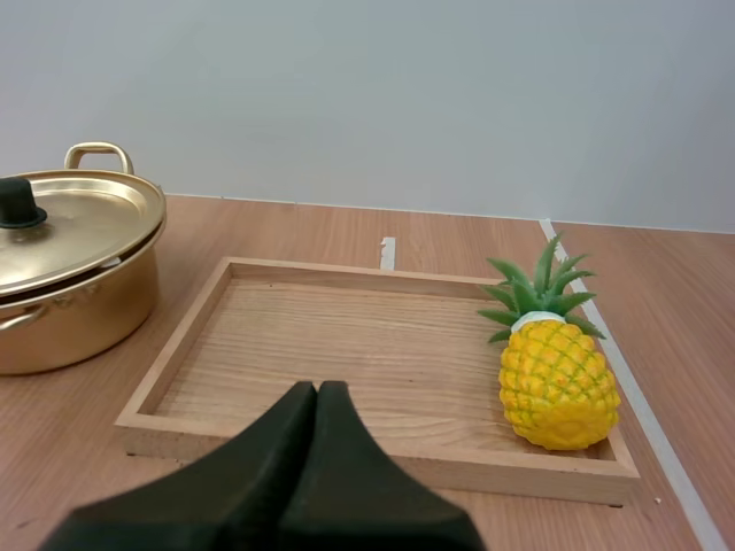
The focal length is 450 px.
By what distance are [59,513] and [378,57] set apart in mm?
386

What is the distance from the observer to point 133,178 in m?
0.34

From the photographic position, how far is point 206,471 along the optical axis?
6.6cm

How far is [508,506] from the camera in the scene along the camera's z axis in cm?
21.9

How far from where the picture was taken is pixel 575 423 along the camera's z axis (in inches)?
8.23

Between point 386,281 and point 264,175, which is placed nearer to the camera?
point 386,281

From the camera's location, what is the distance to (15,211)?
270 millimetres

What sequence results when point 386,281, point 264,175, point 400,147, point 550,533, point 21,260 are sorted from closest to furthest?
1. point 550,533
2. point 21,260
3. point 386,281
4. point 400,147
5. point 264,175

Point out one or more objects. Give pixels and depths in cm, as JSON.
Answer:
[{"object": "tray", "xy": [346, 346], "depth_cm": 29.6}]

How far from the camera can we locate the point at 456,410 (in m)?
0.26

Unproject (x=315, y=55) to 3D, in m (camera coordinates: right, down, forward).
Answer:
(-0.049, -0.199, 0.391)

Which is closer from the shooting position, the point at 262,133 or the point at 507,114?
the point at 507,114

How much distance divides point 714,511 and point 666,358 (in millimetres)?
113

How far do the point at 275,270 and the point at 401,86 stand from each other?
20.4 centimetres

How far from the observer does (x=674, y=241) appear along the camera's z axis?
0.45 m

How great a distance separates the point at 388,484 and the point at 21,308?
0.830 feet

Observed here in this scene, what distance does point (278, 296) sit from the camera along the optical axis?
336 mm

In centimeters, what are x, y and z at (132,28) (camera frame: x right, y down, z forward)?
(-21.0, -22.3, 38.9)
